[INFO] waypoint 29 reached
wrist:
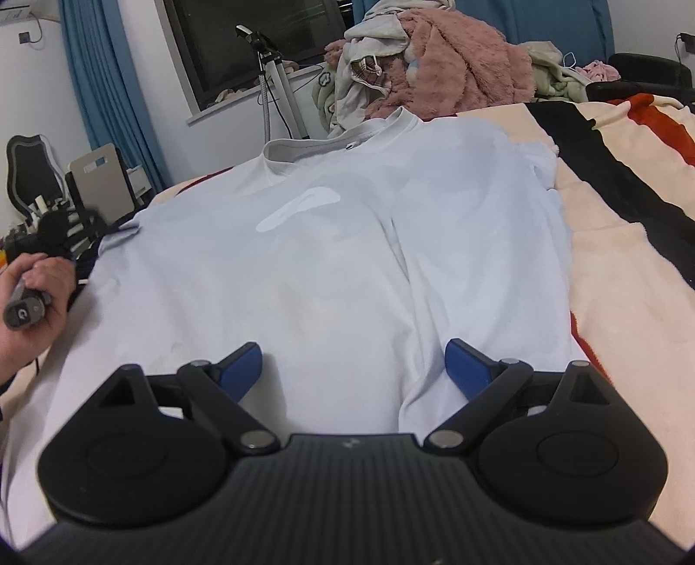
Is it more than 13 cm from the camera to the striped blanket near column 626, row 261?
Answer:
yes
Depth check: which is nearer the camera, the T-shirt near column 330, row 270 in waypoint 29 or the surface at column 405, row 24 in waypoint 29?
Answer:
I'd say the T-shirt near column 330, row 270 in waypoint 29.
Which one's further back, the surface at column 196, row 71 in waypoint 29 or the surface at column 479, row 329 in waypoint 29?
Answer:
The surface at column 196, row 71 in waypoint 29 is further.
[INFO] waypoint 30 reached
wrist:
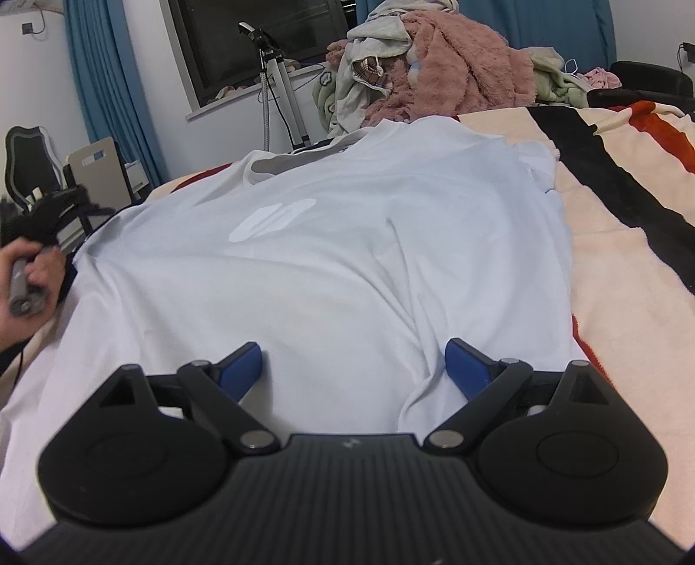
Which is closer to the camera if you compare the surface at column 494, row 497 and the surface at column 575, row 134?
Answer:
I'd say the surface at column 494, row 497.
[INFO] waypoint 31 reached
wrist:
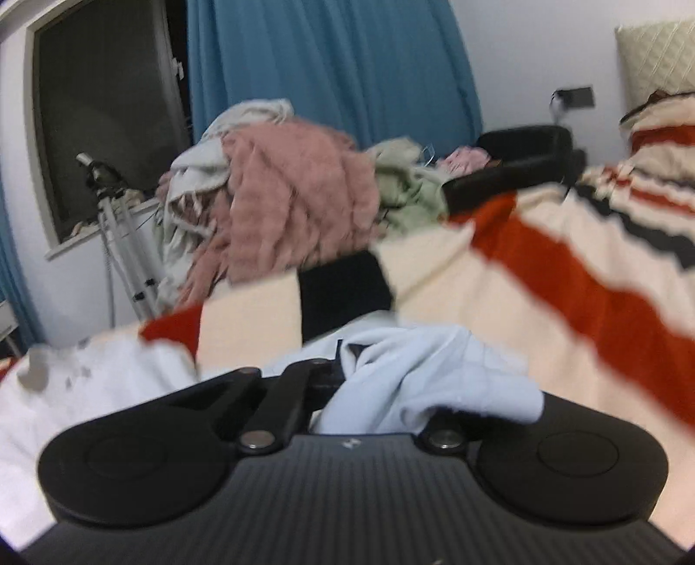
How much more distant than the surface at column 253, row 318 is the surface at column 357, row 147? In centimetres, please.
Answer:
It's 110.0 cm farther away.
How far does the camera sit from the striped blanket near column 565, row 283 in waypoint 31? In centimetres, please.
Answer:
Roughly 22.2 cm.
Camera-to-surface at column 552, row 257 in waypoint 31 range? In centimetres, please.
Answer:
It's roughly 25.1 cm from the lens.
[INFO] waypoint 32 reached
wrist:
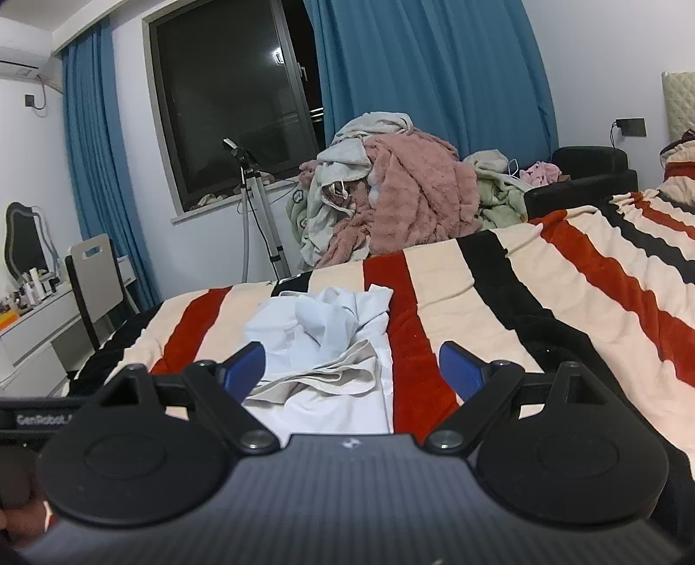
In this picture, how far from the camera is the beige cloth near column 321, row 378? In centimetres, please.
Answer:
Maybe 34.9 cm.
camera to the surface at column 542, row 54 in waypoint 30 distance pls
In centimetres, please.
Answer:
100.8 cm, roughly.
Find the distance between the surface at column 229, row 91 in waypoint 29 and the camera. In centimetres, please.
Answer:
It's 150.4 cm away.
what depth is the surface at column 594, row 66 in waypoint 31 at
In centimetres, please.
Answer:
74.2 cm from the camera.
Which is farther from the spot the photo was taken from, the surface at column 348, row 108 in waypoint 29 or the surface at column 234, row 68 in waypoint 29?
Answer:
My answer is the surface at column 234, row 68 in waypoint 29.
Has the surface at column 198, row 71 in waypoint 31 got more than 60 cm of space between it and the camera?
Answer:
yes
